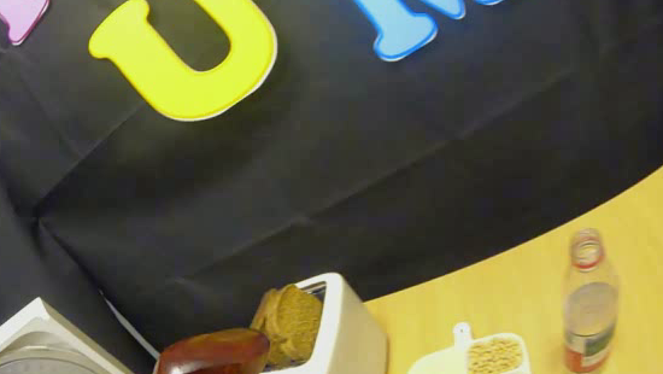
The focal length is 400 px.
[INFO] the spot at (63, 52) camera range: 24.9 in
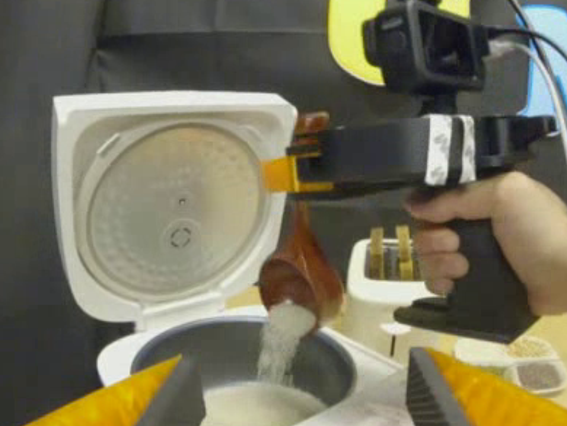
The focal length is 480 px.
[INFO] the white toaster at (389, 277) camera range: 26.8 in
